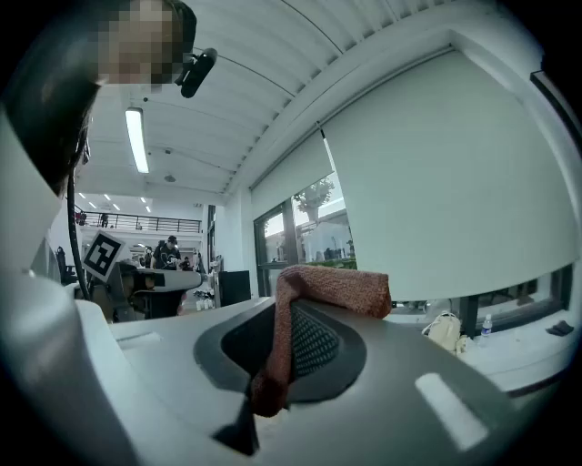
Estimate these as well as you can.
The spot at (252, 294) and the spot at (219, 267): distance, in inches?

69 in

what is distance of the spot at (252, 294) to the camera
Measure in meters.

2.21 m

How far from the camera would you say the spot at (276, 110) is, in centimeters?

147 cm

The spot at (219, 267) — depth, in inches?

136 in

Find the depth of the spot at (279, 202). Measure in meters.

1.91 m

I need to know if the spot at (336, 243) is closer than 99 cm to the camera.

no

